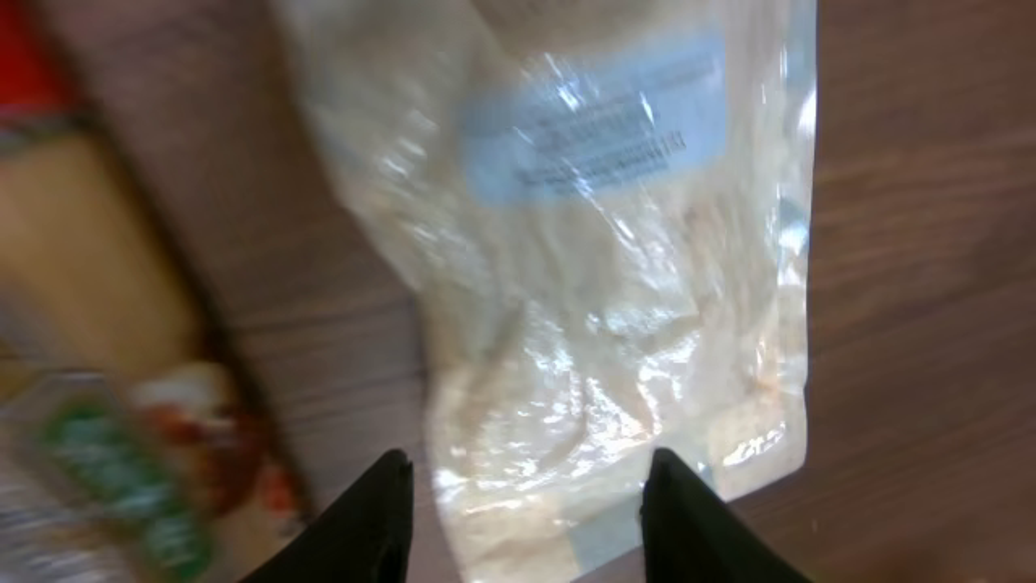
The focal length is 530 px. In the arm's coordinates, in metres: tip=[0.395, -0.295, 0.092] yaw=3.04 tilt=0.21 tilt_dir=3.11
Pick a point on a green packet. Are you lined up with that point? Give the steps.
Green packet: pixel (81, 446)
Going straight down, the gripper lands at: (458, 272)
Offset right in the image ~ -0.097 m
Offset up in the image ~ -0.018 m
Image right, in the arm's axes = (cos(yaw), sin(yaw)) = (cos(3.04), sin(3.04)) = (-0.995, 0.101)
Image up, in the arm's axes = (-sin(yaw), cos(yaw)) = (-0.101, -0.995)
Move = offset right * image right + offset up * image up = -0.097 * (-0.995, 0.101) + (-0.018) * (-0.101, -0.995) = (0.098, 0.008) m
Target = tip + move = (0.395, -0.295) + (0.098, 0.008) = (0.493, -0.287) m
Length of the move = sqrt(0.098**2 + 0.008**2) = 0.098 m
Lined up (within 0.02 m)? 0.098 >= 0.02, so no
